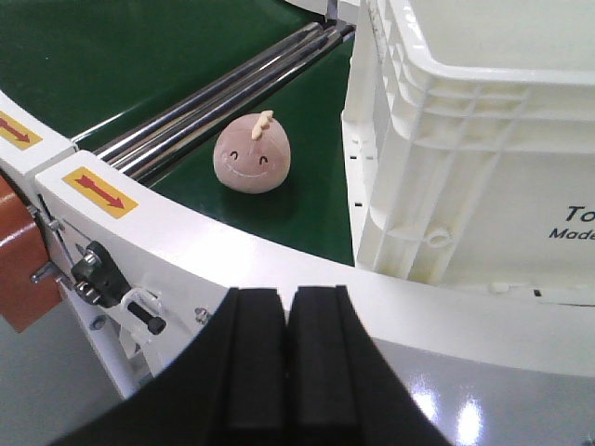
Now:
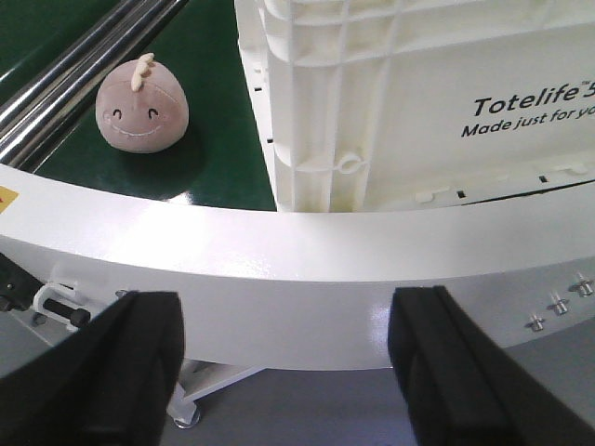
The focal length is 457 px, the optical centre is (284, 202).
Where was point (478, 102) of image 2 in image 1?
[571, 209]
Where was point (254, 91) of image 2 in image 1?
[349, 158]
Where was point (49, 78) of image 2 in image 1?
[175, 114]
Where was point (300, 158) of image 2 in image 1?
[394, 224]
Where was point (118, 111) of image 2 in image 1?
[235, 153]
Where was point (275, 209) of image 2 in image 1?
[354, 266]
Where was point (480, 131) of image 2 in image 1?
[568, 236]
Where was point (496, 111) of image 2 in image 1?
[587, 221]
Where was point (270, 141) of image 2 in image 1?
[358, 205]
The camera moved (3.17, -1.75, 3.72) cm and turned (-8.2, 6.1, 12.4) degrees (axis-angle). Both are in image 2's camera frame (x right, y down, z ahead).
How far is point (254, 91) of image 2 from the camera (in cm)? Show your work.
In image 1: (349, 158)
Lens distortion: small
Corrected for the turn = (349, 158) rotated by (8.2, -6.1, -12.4) degrees = (283, 84)
Disparity in x = 283 - 254 = 29 px
Pixels from centre = 283 - 284 = -1 px
Depth = (focal length · move right - pixels from centre · move ahead) / disparity = (457 · 3.17 - (-1) · 3.72) / 29 = (1448.69 - (-3.72)) / 29 = 1452.41 / 29 = 50.1 cm
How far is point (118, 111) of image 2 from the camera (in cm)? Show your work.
In image 1: (235, 153)
Lens distortion: small
Corrected for the turn = (235, 153) rotated by (8.2, -6.1, -12.4) degrees = (166, 102)
Disparity in x = 166 - 118 = 48 px
Pixels from centre = 166 - 284 = -118 px
Depth = (focal length · move right - pixels from centre · move ahead) / disparity = (457 · 3.17 - (-118) · 3.72) / 48 = (1448.69 - (-438.96)) / 48 = 1887.65 / 48 = 39.3 cm
